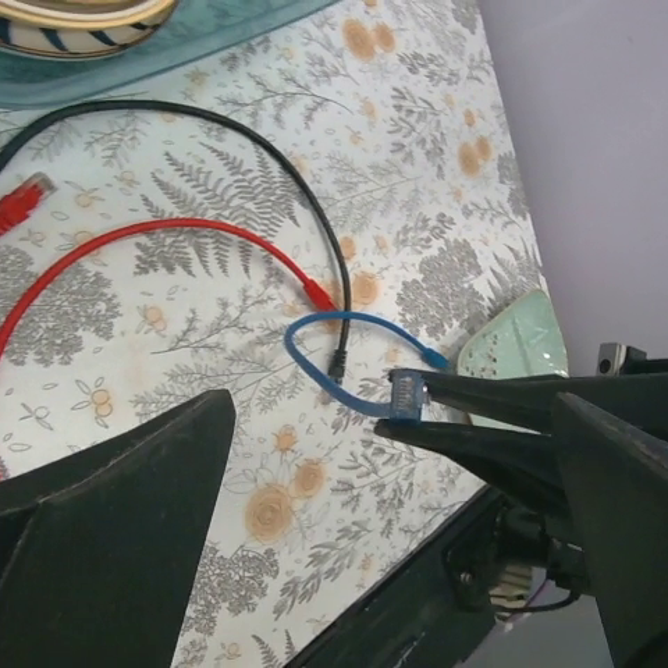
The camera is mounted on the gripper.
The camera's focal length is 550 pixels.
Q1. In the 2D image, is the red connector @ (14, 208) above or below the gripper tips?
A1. The red connector @ (14, 208) appears above the gripper tips in the 2D image.

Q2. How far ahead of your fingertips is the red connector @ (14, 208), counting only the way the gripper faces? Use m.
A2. 0.153 metres along the approach axis.

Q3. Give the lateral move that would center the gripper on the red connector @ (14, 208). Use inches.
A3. Roughly 7.9 inches to the left for the red connector @ (14, 208).

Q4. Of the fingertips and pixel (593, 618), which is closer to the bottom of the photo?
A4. Pixel (593, 618) is nearer the bottom of the photo than the fingertips.

